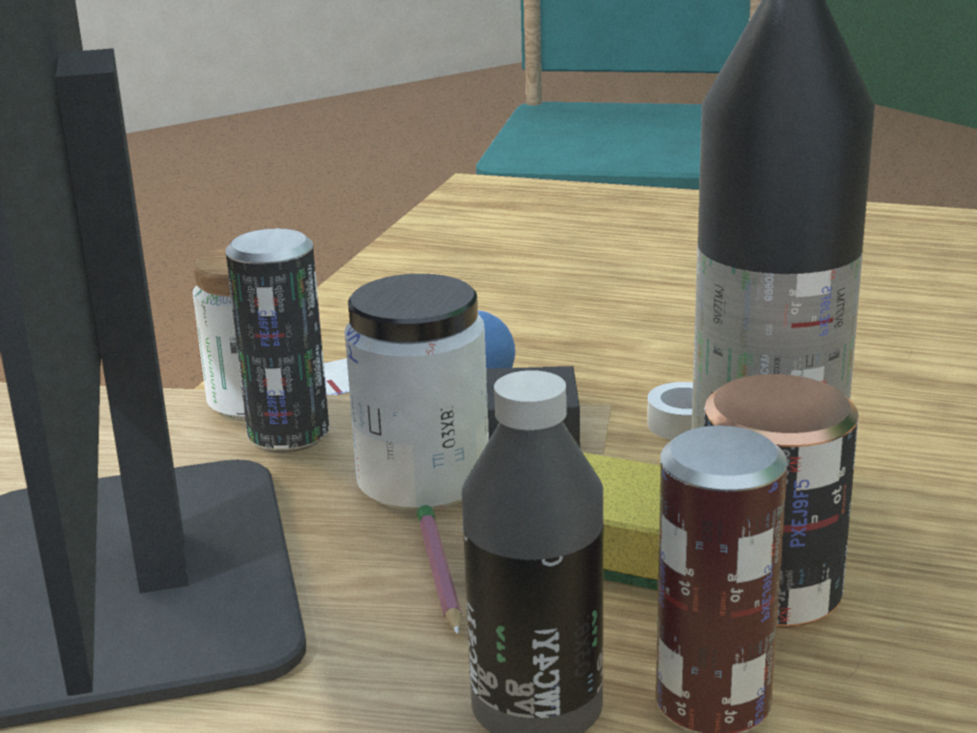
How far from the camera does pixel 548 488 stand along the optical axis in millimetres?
576

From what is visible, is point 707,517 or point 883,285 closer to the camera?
point 707,517

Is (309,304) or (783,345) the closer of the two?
(783,345)

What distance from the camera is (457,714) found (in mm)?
642

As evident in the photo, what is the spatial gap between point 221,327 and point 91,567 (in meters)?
0.411

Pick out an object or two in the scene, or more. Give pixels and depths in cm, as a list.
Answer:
- pencil (440, 567): 73.9 cm
- jar (416, 387): 77.1 cm

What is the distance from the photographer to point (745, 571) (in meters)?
0.585

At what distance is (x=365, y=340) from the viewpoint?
2.544ft

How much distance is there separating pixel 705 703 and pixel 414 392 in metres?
0.249

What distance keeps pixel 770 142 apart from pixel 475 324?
19.9 centimetres

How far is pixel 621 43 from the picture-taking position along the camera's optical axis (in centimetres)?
237.0

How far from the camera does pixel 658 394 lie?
903 millimetres

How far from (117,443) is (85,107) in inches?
6.60

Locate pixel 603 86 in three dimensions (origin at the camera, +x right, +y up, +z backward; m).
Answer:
(0.371, 0.905, -4.494)

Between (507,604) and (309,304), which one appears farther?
(309,304)

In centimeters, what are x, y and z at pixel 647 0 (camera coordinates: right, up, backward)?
(26.6, 61.3, -233.2)

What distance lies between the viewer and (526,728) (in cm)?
61.8

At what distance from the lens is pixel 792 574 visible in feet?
2.232
